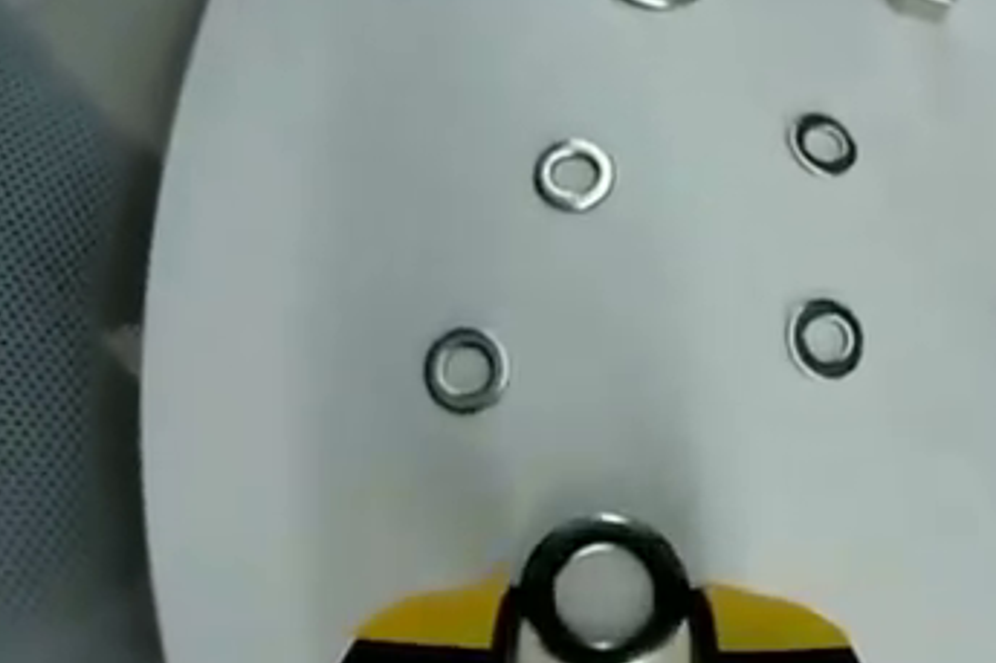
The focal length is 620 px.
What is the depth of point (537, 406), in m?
0.131
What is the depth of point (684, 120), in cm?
14.9
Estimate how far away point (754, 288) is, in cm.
13.6
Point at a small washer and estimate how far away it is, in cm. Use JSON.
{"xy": [461, 400], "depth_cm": 13.2}
